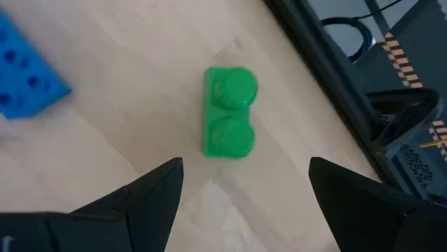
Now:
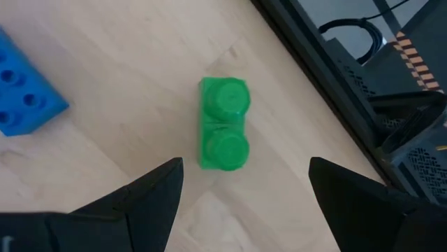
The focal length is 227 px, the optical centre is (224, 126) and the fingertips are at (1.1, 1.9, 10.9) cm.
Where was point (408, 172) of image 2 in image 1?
[401, 166]
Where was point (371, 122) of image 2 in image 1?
[369, 116]
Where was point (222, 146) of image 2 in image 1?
[227, 135]
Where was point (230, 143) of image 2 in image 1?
[235, 132]
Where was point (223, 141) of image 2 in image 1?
[228, 130]
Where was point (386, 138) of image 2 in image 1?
[382, 132]
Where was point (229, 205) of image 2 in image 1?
[231, 194]
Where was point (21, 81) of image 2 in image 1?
[24, 62]
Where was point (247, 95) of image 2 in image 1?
[255, 86]
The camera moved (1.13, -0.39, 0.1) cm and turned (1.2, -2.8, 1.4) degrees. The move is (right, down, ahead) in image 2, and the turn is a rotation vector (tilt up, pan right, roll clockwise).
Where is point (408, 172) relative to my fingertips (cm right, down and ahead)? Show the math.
In image 1: (401, 166)
Lens distortion: small
Without the rotation = (401, 166) rotated by (-1.2, 2.8, -1.4) degrees = (421, 168)
Disparity in x = 421 - 408 = 13 px
Pixels from centre = 421 - 224 = 197 px
Depth = (focal length * move right - pixels from centre * move ahead) / disparity = (227 * 1.13 - 197 * 0.1) / 13 = (256.51 - 19.7) / 13 = 236.81 / 13 = 18.2 cm
Right of the camera ~ 15.0 cm
Down from the camera ~ 3.7 cm
From the fingertips = (right, down, depth) - fingertips = (15.0, 3.7, 18.2) - (1.1, 1.9, 10.9) = (13.9, 1.8, 7.3) cm
Would the fingertips close on that exact spot? no
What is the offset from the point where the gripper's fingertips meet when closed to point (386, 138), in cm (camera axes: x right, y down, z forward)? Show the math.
In image 1: (382, 132)
Lens distortion: small
Without the rotation = (382, 132) rotated by (-1.2, 2.8, -1.4) degrees = (399, 133)
Disparity in x = 399 - 386 = 13 px
Pixels from centre = 399 - 224 = 175 px
Depth = (focal length * move right - pixels from centre * move ahead) / disparity = (227 * 1.13 - 175 * 0.1) / 13 = (256.51 - 17.5) / 13 = 239.01 / 13 = 18.4 cm
Right of the camera ~ 13.3 cm
Down from the camera ~ 1.0 cm
From the fingertips = (right, down, depth) - fingertips = (13.3, 1.0, 18.4) - (1.1, 1.9, 10.9) = (12.2, -0.9, 7.5) cm
Would the fingertips close on that exact spot? no
